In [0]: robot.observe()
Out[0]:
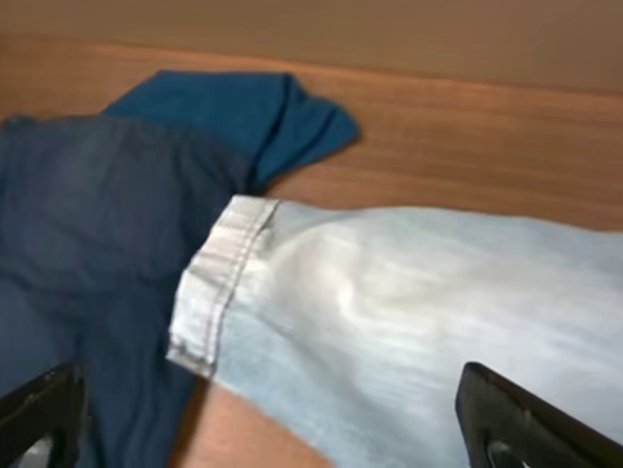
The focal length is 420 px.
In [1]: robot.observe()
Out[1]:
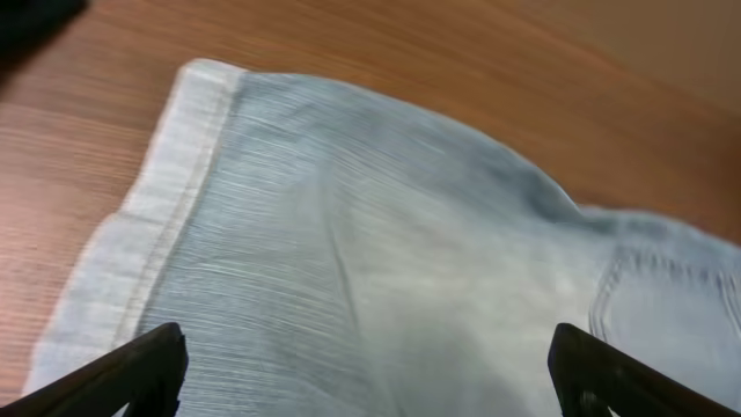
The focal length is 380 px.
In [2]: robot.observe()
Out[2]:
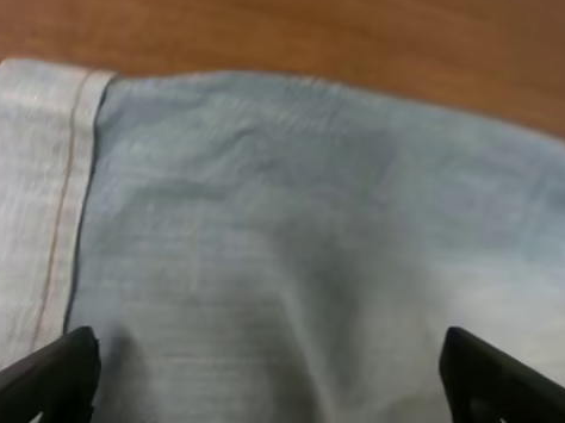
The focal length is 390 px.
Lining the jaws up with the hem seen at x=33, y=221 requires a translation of 7.7 centimetres to the left and 1.4 centimetres up.
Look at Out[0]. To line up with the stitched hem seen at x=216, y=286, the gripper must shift left.
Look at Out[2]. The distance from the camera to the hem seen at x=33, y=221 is 12.5 centimetres.
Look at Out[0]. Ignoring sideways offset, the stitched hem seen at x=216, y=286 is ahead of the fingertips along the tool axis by 16.2 centimetres.
